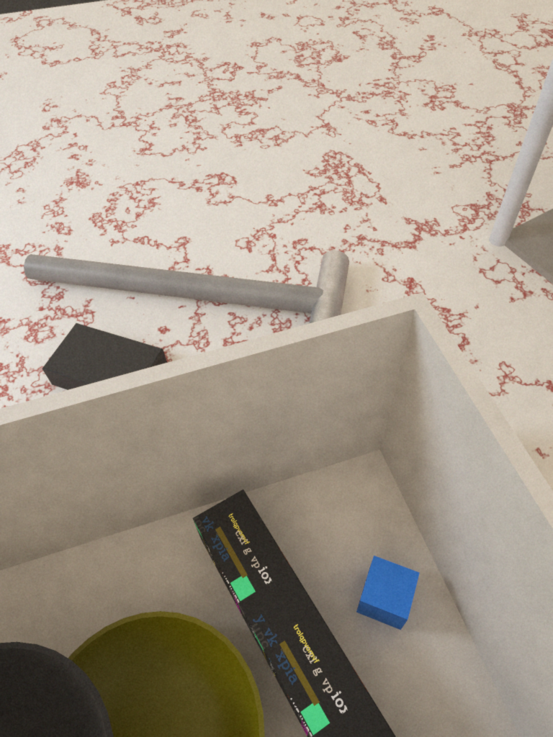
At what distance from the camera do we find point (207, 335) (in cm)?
53.1

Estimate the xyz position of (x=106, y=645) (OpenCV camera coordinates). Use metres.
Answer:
(-0.105, 0.171, 0.357)

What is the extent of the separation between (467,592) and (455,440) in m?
0.112

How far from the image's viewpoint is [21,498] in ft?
1.125

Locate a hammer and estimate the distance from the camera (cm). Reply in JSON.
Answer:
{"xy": [203, 285], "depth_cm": 53.6}

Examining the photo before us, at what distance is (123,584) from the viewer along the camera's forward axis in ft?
1.315

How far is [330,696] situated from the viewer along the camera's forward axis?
31.8cm

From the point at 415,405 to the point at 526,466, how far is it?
102 mm

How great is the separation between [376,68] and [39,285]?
547 mm

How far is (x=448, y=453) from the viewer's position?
1.081 feet

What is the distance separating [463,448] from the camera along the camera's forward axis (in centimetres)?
30.8

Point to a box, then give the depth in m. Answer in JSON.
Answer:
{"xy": [98, 358], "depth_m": 0.487}

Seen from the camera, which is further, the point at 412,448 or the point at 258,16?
the point at 258,16

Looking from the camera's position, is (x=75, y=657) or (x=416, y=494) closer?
(x=75, y=657)

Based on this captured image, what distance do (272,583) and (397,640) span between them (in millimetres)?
95

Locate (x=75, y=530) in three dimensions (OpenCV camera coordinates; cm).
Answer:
(-13.8, 11.2, 39.8)

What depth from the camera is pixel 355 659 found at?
1.211 ft

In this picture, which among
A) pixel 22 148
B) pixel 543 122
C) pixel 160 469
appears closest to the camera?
pixel 160 469

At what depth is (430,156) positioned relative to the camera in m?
0.678
